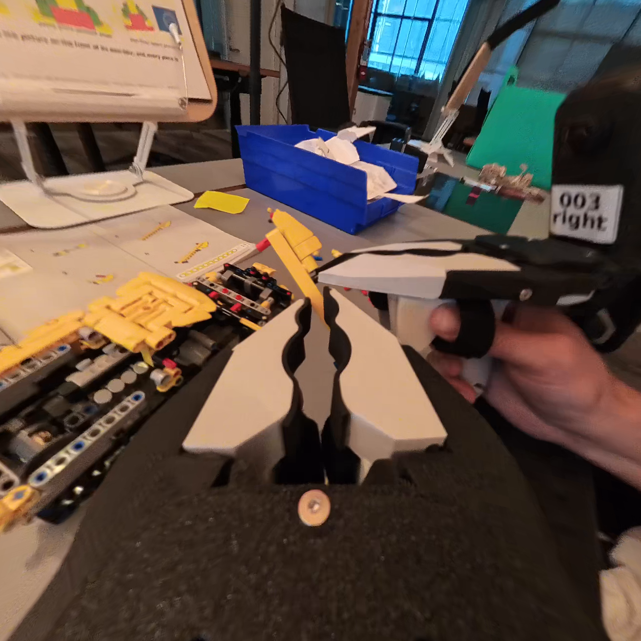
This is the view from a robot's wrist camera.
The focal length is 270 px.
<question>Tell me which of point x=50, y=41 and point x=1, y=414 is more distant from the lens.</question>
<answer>Point x=50, y=41.</answer>
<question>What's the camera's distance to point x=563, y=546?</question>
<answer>0.154 metres.</answer>
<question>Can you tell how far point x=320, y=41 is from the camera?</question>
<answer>1.176 metres.</answer>
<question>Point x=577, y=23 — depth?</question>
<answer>4.355 metres.</answer>
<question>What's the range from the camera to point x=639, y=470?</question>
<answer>0.170 metres.</answer>
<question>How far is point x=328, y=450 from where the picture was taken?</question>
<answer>0.189 metres.</answer>
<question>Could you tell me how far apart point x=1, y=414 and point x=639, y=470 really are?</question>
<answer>0.385 metres.</answer>
